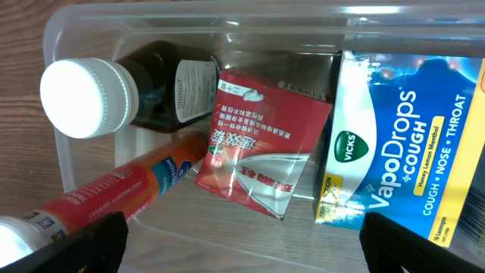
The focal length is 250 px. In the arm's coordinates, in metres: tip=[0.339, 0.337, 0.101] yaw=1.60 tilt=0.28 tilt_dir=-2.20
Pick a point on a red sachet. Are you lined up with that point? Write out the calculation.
Red sachet: pixel (261, 152)
Going straight down, the gripper lands at: (263, 163)
Offset right in the picture ≈ -0.002 m
Offset up in the picture ≈ 0.008 m
Picture right, in the arm's axes = (cos(yaw), sin(yaw)) = (cos(1.60), sin(1.60)) = (-0.029, 1.000)
Picture up, in the arm's axes = (-sin(yaw), cos(yaw)) = (-1.000, -0.029)
Move = offset right × picture right + offset up × picture up = -0.002 × (-0.029, 1.000) + 0.008 × (-1.000, -0.029) = (-0.008, -0.002) m
Goal = tip + move = (0.339, 0.337) + (-0.008, -0.002) = (0.331, 0.335) m
Length of the move = √((-0.008)² + (-0.002)²) = 0.008 m
Lined up (within 0.02 m)? 0.008 < 0.02, so yes
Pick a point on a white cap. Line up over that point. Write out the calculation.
White cap: pixel (83, 98)
Going straight down, the gripper lands at: (263, 163)
Offset right in the picture ≈ -0.056 m
Offset up in the picture ≈ 0.049 m
Picture right, in the arm's axes = (cos(yaw), sin(yaw)) = (cos(1.60), sin(1.60)) = (-0.029, 1.000)
Picture up, in the arm's axes = (-sin(yaw), cos(yaw)) = (-1.000, -0.029)
Move = offset right × picture right + offset up × picture up = -0.056 × (-0.029, 1.000) + 0.049 × (-1.000, -0.029) = (-0.047, -0.057) m
Goal = tip + move = (0.339, 0.337) + (-0.047, -0.057) = (0.292, 0.280) m
Length of the move = √((-0.047)² + (-0.057)²) = 0.074 m
Already lined up (within 0.02 m)? 0.074 ≥ 0.02, so no
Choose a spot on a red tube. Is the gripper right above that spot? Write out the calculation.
Red tube: pixel (114, 192)
Going straight down, the gripper lands at: (263, 163)
Offset right in the picture ≈ -0.063 m
Offset up in the picture ≈ 0.002 m
Picture right, in the arm's axes = (cos(yaw), sin(yaw)) = (cos(1.60), sin(1.60)) = (-0.029, 1.000)
Picture up, in the arm's axes = (-sin(yaw), cos(yaw)) = (-1.000, -0.029)
Move = offset right × picture right + offset up × picture up = -0.063 × (-0.029, 1.000) + 0.002 × (-1.000, -0.029) = (0.000, -0.063) m
Goal = tip + move = (0.339, 0.337) + (0.000, -0.063) = (0.339, 0.274) m
Length of the move = √(0.000² + (-0.063)²) = 0.063 m
Lined up (within 0.02 m)? 0.063 ≥ 0.02, so no
